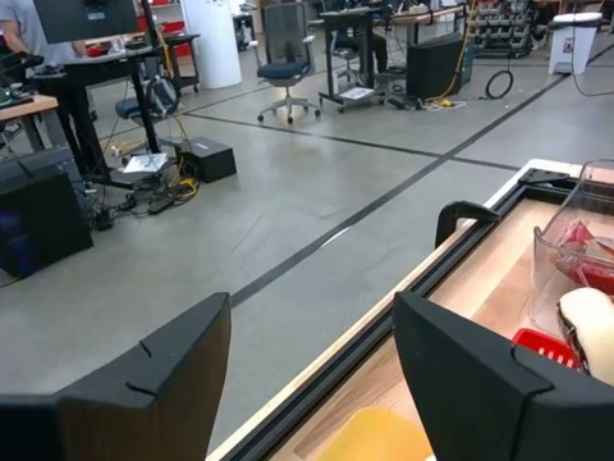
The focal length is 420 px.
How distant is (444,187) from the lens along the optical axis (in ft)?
8.791

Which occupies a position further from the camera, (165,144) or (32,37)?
(165,144)

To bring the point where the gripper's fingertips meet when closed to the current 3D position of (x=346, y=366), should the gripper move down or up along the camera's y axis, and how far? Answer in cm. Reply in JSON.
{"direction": "down", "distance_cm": 11.0}

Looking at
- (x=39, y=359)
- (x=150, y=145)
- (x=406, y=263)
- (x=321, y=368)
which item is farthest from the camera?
(x=150, y=145)

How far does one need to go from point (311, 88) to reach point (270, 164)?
6.809ft

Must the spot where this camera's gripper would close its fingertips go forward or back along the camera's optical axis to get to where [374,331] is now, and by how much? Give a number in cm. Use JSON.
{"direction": "forward", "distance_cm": 32.8}

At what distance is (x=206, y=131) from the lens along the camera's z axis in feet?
13.921

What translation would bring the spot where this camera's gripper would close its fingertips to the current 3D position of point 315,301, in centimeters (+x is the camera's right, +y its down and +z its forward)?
(3.0, 28.9, 169.9)

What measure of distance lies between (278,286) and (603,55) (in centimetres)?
569.0

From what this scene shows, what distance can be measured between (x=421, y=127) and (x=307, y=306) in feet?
8.363

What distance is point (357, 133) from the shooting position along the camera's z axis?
374.7 cm

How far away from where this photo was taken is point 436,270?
20.40 inches

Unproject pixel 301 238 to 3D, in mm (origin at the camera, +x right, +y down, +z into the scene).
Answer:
(-37, 46, 2279)

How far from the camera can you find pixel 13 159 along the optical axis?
206.5 centimetres

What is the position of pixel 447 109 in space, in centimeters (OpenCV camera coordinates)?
(135.8, -118.1, 415.3)

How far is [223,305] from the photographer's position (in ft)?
0.306

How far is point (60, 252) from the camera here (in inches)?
88.68

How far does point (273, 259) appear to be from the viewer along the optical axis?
212.3 cm

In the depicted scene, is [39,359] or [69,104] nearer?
[39,359]

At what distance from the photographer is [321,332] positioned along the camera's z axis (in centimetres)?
163.9

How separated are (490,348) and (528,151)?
11.300 feet

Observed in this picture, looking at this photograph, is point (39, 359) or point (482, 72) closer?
point (39, 359)

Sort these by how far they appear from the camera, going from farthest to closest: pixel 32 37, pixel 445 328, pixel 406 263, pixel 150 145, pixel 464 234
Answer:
pixel 150 145
pixel 32 37
pixel 406 263
pixel 464 234
pixel 445 328

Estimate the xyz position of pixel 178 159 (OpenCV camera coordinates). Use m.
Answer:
(-1.025, -0.563, 3.227)

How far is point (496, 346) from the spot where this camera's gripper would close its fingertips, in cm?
4.7

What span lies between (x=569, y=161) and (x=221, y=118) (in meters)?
3.357

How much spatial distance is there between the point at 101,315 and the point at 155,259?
0.465 meters
